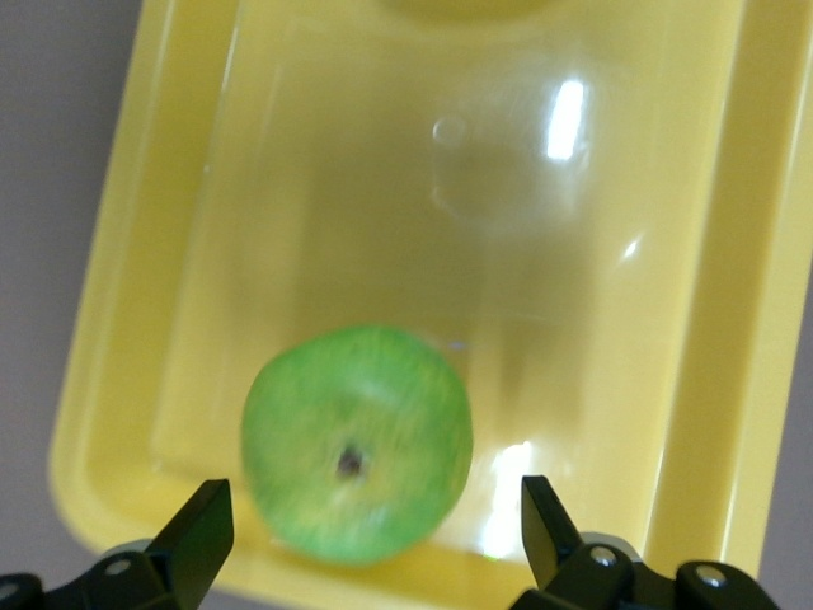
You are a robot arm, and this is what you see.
Prompt: Find the left/right offset of the tray seen at (718,319) relative to the tips of the gripper. Give it in inches. Tell me briefly.
Response: For the tray seen at (718,319): 5.0 in right.

Prompt: Tell me the horizontal and vertical moves to align the end effector with the green apple seen at (358,442). Give it in inches. Tell me briefly.
Response: 0.1 in left and 1.0 in up, roughly.

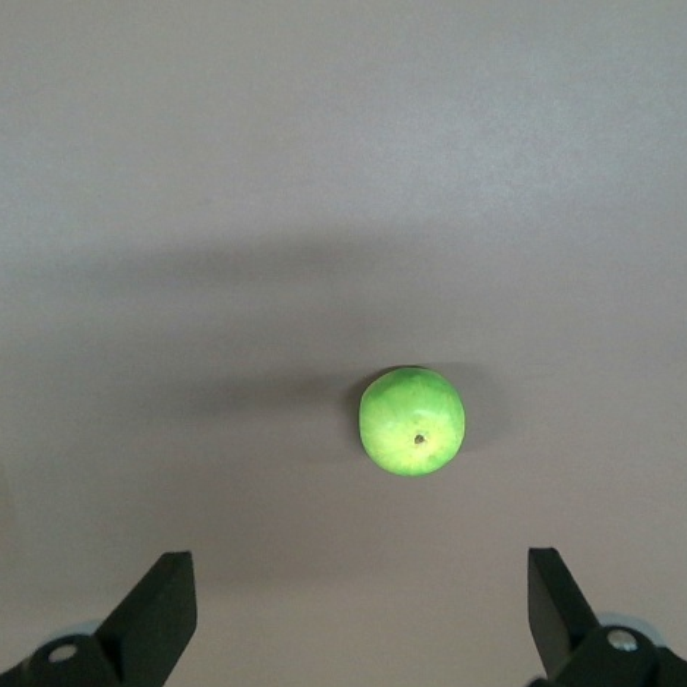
Prompt: Find the left/right offset of the apple seen at (410,419) relative to the tips of the gripper. Give it in inches. Tell me briefly.
Response: For the apple seen at (410,419): 0.8 in right.

